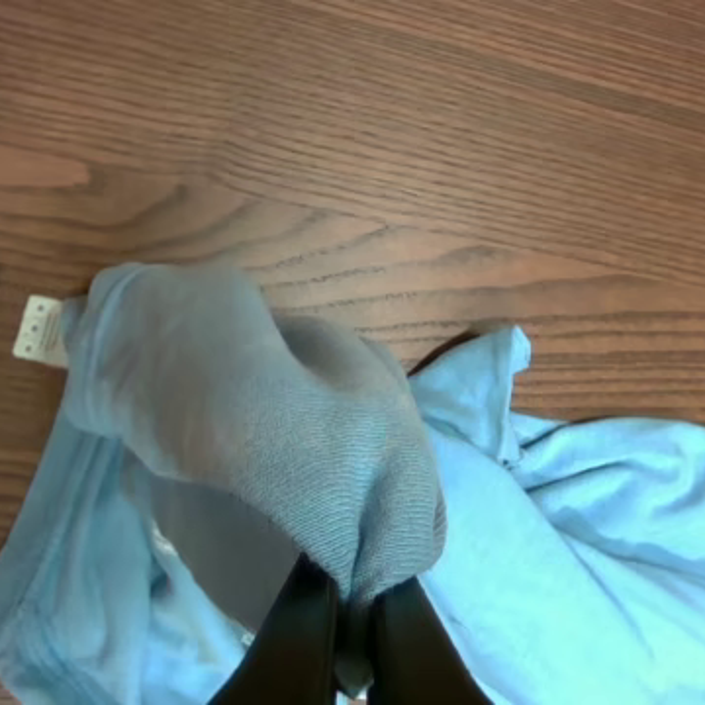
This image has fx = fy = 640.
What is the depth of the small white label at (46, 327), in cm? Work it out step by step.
Actual size ≈ 2.6 cm
Endpoints: (39, 360), (53, 299)
Size in the image = √((53 - 39)² + (360 - 299)²) = 63 px
Depth = focal length · actual size / size in the image = 640 · 2.6 / 63 = 26.4 cm
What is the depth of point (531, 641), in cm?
28.8
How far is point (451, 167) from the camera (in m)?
0.305
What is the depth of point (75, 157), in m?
0.264
